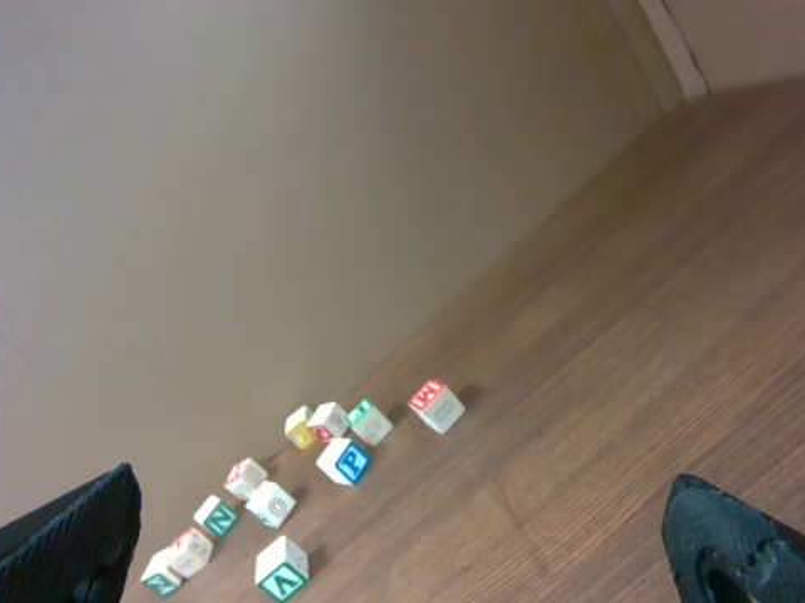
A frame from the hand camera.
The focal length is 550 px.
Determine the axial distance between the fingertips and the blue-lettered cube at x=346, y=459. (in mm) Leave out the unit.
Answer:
309
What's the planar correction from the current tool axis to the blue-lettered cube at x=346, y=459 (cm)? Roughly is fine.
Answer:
left by 5 and down by 26
